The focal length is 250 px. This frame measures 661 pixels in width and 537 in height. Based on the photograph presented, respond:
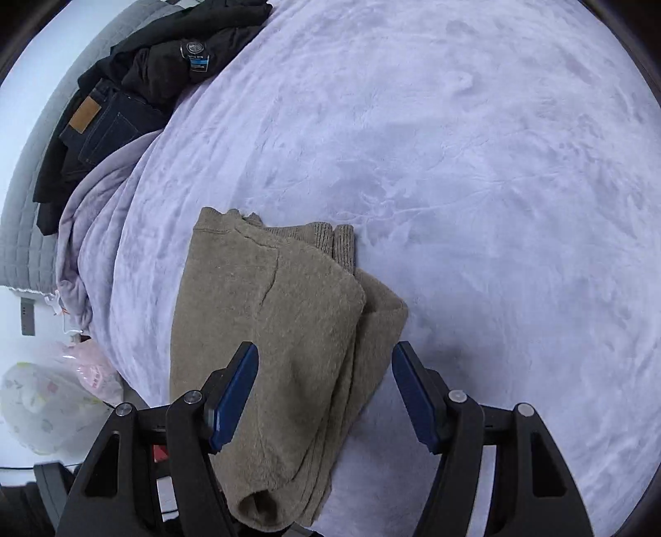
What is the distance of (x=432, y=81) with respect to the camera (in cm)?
19.1

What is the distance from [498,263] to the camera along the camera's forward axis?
0.517 feet

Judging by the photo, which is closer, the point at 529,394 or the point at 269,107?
the point at 529,394

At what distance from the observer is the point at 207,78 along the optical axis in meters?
0.36

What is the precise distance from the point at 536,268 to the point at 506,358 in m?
0.07

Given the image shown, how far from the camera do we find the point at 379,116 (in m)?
0.22

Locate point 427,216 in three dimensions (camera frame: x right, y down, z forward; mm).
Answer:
(81, -52, 185)

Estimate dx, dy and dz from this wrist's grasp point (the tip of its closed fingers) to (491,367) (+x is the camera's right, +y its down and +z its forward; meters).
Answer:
(0.120, 0.025, 0.019)

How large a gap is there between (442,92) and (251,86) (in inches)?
11.89

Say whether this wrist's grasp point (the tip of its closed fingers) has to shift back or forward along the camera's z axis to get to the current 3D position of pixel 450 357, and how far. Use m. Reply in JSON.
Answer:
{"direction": "forward", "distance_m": 0.032}

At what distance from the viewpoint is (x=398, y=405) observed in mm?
164

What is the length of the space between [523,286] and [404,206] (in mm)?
115

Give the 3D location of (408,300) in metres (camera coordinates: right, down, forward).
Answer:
(0.062, 0.014, 0.179)

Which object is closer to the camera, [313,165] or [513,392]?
[513,392]

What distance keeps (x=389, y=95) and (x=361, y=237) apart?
0.561ft

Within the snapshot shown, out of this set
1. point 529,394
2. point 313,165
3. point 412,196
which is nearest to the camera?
point 529,394

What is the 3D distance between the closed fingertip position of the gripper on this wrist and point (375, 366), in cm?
6.3

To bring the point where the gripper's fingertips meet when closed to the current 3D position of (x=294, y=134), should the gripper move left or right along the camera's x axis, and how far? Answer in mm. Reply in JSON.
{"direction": "left", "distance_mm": 35}

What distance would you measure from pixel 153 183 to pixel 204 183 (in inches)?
7.95

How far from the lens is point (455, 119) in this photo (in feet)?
0.59

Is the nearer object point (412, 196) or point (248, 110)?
point (412, 196)

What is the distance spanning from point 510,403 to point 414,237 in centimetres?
15.0

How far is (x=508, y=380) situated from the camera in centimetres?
14.0

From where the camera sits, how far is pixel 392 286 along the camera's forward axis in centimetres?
18.6

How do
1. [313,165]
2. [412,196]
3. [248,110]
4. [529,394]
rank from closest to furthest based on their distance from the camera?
[529,394] → [412,196] → [313,165] → [248,110]

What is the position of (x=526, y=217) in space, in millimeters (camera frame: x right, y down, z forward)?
(158, -51, 148)

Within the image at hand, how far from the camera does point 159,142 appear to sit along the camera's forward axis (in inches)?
16.69
